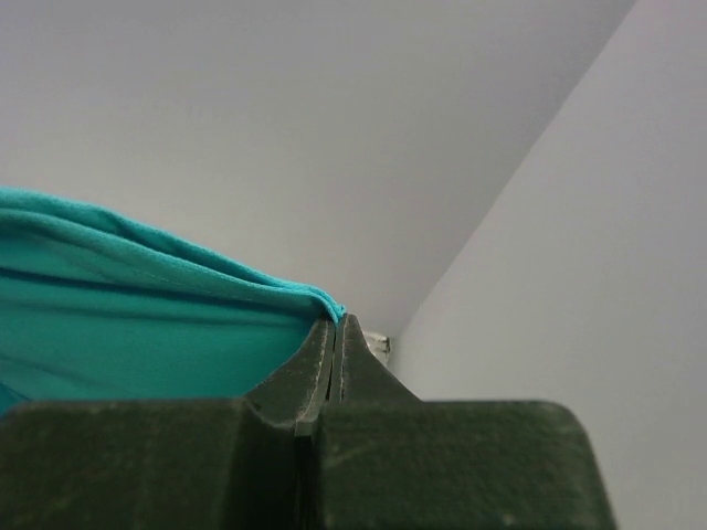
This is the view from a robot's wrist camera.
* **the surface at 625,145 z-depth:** 0.517 m
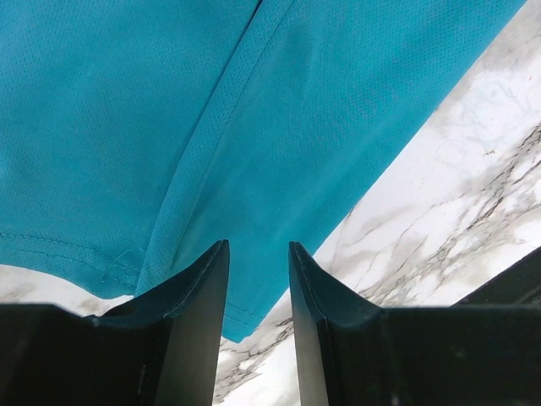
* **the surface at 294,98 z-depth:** 0.157 m
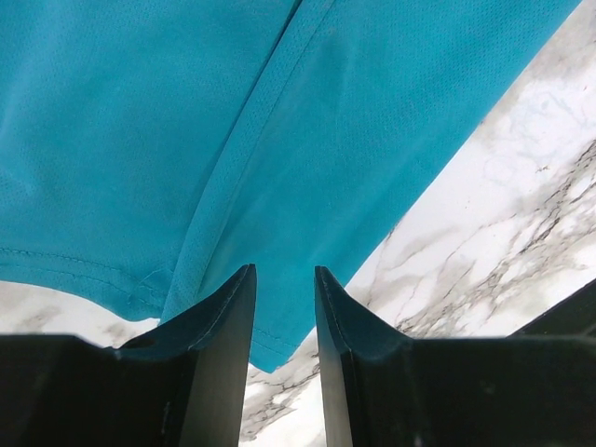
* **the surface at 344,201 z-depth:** 0.187 m
